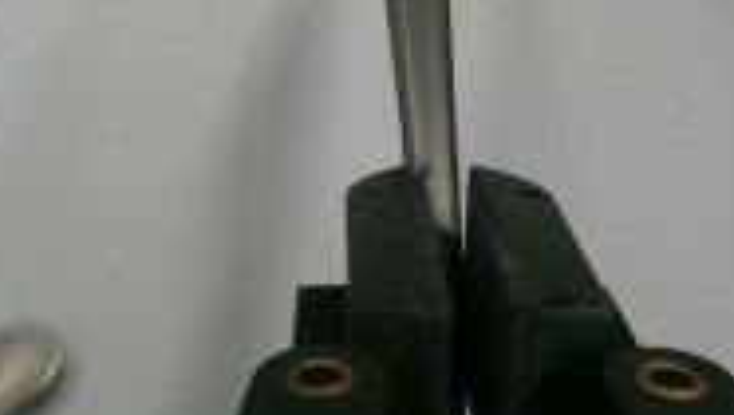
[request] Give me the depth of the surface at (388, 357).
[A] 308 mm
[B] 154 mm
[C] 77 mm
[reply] C
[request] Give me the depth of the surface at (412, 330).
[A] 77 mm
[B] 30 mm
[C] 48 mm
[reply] A
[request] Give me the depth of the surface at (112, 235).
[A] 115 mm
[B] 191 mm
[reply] B
